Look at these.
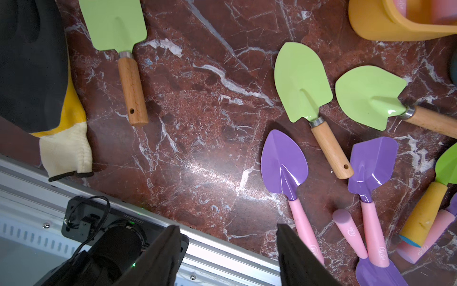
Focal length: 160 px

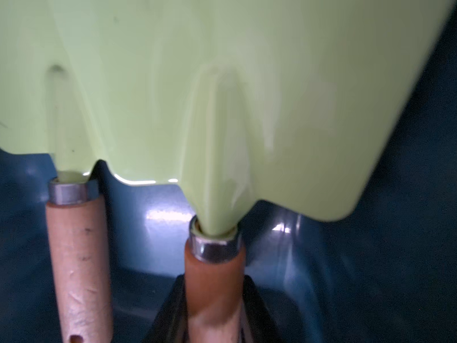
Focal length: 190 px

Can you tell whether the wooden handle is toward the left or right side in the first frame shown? right
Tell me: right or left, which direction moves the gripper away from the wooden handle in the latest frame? right
